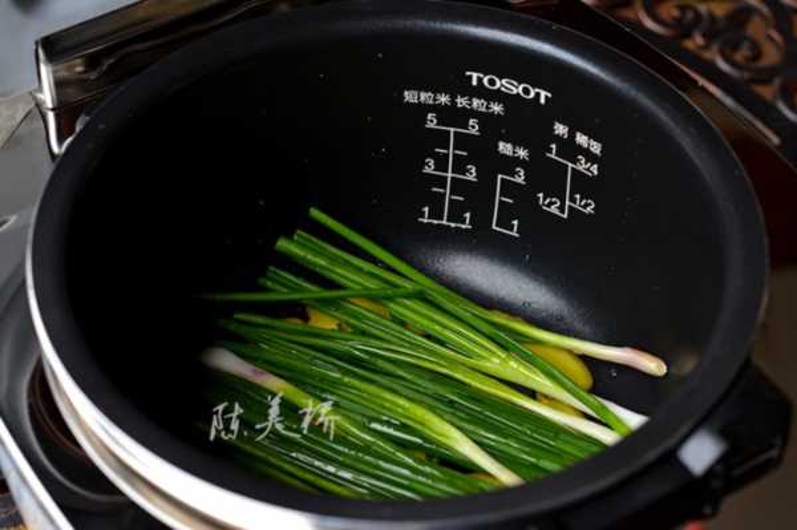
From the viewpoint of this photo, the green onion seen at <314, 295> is 65.2 cm away.
